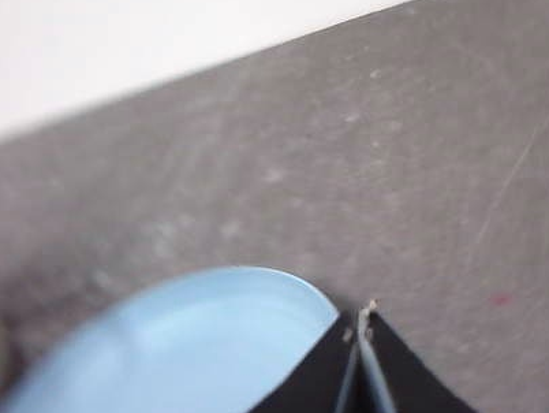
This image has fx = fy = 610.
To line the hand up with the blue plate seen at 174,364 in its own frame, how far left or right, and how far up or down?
The alignment correction needed for the blue plate seen at 174,364 in gripper coordinates is 4.0 in left and 5.1 in down.
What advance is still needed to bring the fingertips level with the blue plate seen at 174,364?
Something like 6.6 in.
